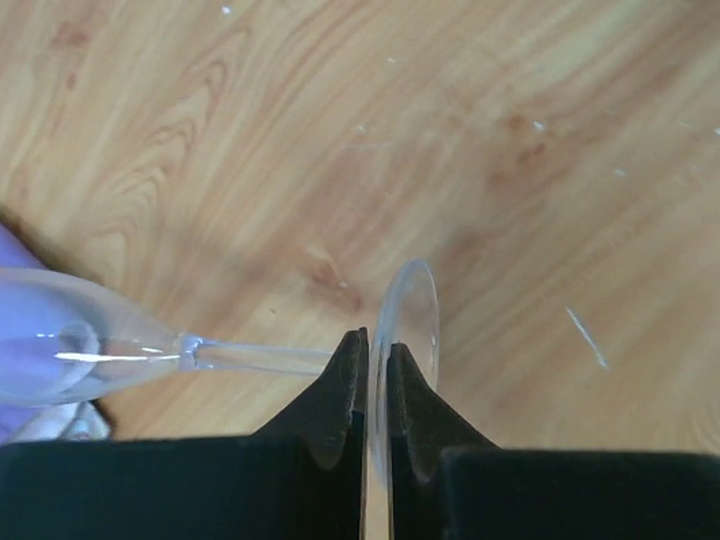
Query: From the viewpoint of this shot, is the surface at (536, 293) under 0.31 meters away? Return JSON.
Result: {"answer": true}
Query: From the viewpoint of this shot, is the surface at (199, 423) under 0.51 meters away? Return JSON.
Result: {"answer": true}
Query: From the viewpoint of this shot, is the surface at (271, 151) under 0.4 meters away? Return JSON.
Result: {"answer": true}
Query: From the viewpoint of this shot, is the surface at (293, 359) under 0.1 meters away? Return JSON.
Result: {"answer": false}
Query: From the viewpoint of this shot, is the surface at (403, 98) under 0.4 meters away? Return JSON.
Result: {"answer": true}
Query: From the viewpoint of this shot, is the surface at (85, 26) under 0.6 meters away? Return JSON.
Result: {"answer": true}
